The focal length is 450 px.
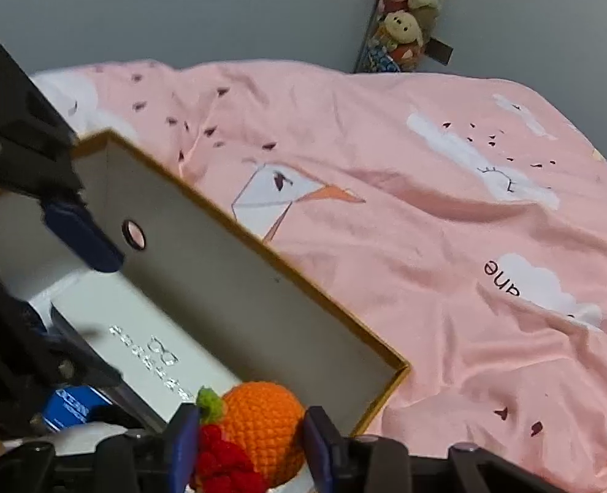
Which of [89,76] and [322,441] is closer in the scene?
[322,441]

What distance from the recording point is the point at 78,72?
0.400 m

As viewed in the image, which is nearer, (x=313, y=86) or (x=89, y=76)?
(x=89, y=76)

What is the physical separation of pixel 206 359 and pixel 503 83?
99.8 cm

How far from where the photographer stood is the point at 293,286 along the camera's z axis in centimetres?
22.6

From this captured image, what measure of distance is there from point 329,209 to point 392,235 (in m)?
0.062

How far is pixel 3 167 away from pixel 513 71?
79.05 inches

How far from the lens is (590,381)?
33.2 centimetres

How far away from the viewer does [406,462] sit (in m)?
0.084

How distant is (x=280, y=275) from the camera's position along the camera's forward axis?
22.7 cm

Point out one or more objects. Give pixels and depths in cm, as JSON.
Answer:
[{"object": "pink bedspread", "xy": [476, 263], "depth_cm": 45.0}, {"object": "crocheted orange toy", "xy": [267, 429], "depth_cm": 13.5}]

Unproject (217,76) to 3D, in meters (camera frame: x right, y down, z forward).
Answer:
(-0.103, -0.216, 0.544)

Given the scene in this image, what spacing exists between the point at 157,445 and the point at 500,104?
0.949 meters

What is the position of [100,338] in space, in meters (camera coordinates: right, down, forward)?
(-0.123, 0.054, 0.255)

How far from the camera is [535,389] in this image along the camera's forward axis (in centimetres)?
29.7

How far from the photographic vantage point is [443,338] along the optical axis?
0.358 m

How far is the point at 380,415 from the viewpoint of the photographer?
282 millimetres

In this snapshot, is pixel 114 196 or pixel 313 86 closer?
pixel 114 196
